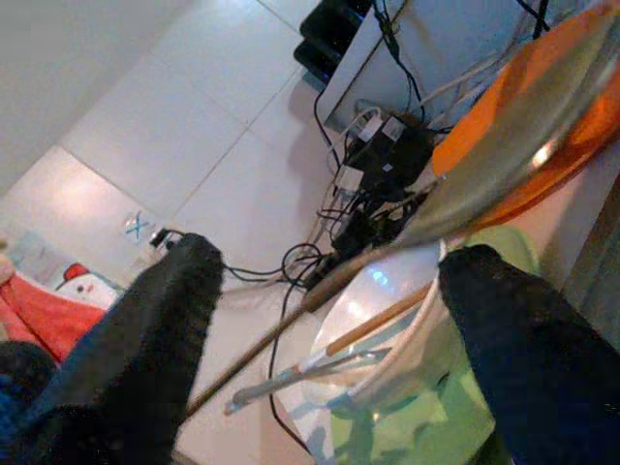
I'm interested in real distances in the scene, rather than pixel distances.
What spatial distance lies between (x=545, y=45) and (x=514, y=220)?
185 millimetres

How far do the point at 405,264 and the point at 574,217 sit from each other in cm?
12.8

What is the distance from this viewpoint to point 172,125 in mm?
817

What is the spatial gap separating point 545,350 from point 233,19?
3.174ft

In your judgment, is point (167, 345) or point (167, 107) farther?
point (167, 107)

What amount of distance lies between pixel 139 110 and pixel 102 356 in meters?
0.85

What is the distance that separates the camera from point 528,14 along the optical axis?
430mm

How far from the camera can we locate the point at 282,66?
880mm

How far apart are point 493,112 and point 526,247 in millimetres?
215

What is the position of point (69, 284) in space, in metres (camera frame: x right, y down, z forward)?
(-0.423, 0.097, 0.689)

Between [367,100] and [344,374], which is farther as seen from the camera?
[367,100]

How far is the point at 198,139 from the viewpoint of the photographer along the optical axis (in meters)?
0.82

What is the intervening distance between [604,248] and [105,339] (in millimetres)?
267

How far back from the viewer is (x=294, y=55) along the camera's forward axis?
0.82 metres

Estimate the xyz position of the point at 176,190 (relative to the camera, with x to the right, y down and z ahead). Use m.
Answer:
(-0.270, -0.080, 0.801)

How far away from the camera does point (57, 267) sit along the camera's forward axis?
73.0 cm

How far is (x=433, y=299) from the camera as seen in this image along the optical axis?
229 mm

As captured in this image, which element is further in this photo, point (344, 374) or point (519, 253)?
point (344, 374)

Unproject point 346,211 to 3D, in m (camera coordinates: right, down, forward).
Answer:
(0.082, -0.038, 0.840)

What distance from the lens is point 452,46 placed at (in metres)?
0.52

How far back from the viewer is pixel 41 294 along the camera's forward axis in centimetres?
66.7

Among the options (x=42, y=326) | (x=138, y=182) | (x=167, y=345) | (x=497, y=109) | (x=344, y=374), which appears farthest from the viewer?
(x=138, y=182)

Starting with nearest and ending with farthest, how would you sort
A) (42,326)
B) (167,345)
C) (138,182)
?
(167,345) < (42,326) < (138,182)
